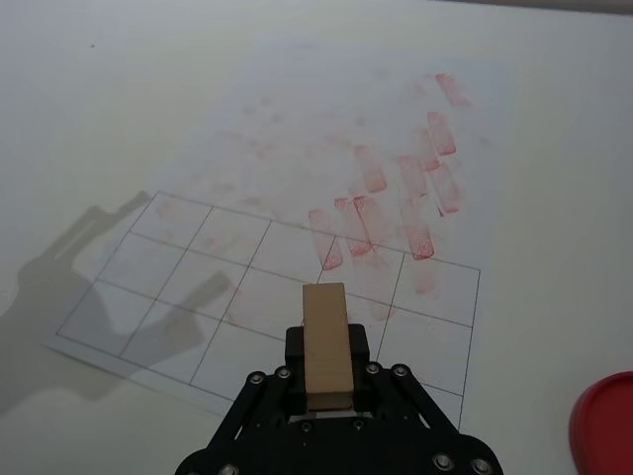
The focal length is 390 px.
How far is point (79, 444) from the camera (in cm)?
18.2
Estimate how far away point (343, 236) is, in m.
0.229
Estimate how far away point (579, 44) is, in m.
0.298
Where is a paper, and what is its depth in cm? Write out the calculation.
Position in the image: (343, 165)
Edge pixels: (143, 211), (489, 253)
Apparent size = sqrt((489 - 143)**2 + (253 - 211)**2) = 349 px
True size ~ 21.3 cm
Distance = focal length * true size / apparent size = 390 * 21.3 / 349 = 23.8 cm
